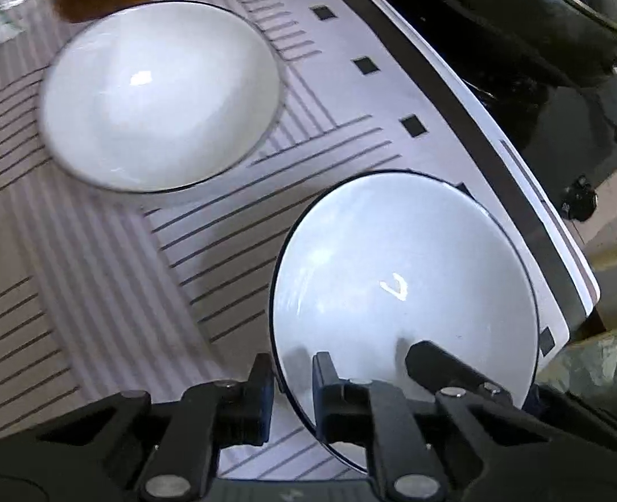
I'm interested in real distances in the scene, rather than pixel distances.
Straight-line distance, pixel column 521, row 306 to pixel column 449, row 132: 0.153 meters.
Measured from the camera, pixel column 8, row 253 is 0.198 meters away.
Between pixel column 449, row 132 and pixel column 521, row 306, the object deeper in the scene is pixel column 449, row 132.
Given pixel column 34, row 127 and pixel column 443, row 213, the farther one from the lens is pixel column 34, row 127.
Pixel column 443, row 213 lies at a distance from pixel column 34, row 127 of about 0.243 meters.
